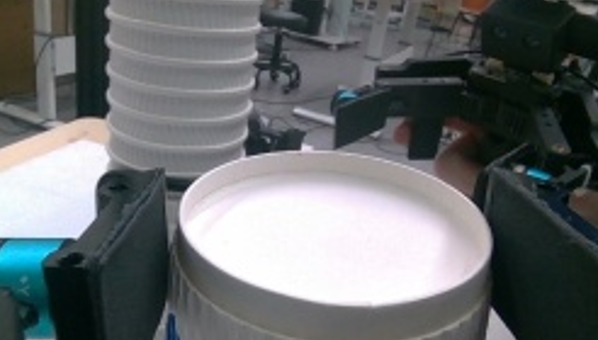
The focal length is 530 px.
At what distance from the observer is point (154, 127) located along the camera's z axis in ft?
0.86

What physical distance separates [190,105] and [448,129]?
6.16 inches

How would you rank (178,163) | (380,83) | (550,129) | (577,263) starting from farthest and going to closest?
(380,83) → (178,163) → (550,129) → (577,263)

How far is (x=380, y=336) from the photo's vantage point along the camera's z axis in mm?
76

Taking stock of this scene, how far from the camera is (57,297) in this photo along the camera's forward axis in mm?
70

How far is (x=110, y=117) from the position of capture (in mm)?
276

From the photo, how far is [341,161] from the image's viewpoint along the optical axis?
12.6 centimetres

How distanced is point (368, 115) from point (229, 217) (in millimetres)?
202

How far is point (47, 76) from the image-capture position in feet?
7.06

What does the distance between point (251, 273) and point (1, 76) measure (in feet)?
9.11

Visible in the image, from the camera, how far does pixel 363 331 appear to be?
0.07 m

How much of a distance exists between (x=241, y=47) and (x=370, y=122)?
81 millimetres

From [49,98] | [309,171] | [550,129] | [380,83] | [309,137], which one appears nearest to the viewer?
[309,171]

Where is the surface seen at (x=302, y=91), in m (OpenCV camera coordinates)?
(0.020, -0.497, 3.395)

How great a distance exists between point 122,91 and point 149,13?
0.138ft

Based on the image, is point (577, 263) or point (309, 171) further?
point (309, 171)

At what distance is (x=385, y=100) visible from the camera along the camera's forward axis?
0.29m

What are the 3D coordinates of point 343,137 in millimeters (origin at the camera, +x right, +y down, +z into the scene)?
(24, -17, 288)

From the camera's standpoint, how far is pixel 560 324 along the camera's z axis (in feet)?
0.26

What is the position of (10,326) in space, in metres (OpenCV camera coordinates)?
(-0.035, 0.019, 0.062)

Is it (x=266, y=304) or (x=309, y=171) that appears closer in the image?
(x=266, y=304)

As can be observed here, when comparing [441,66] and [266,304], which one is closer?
[266,304]

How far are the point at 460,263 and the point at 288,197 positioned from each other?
3.7 cm
